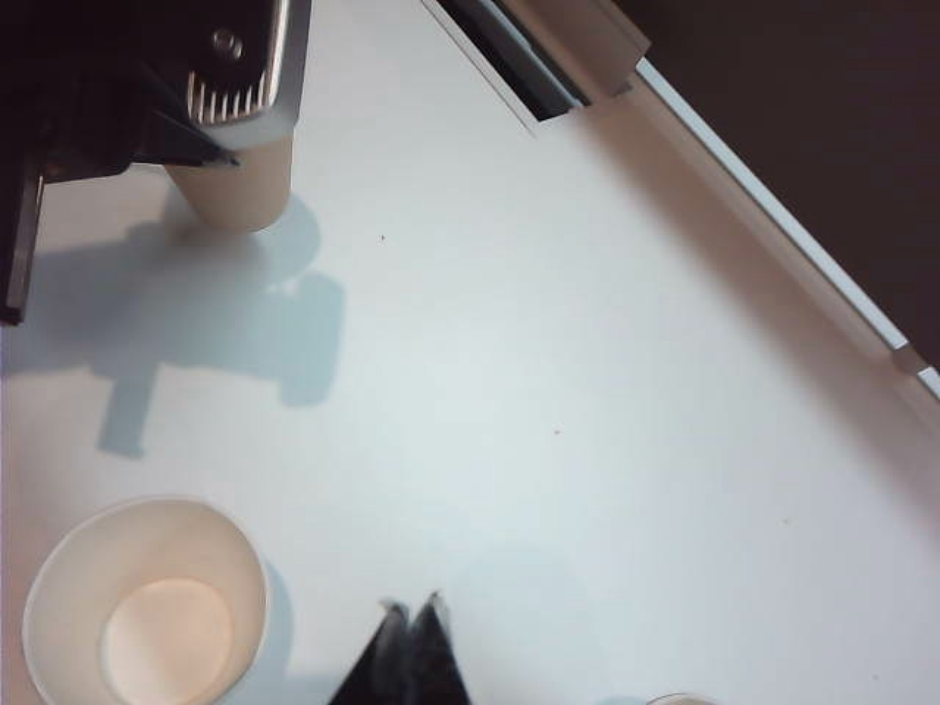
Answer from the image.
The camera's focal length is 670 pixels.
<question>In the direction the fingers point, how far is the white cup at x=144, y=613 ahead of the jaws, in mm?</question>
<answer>approx. 114 millimeters</answer>
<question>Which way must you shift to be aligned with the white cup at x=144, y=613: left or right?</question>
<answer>left</answer>
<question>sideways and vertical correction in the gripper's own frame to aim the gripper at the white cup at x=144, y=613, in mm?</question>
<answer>131 millimeters left, 155 millimeters down</answer>
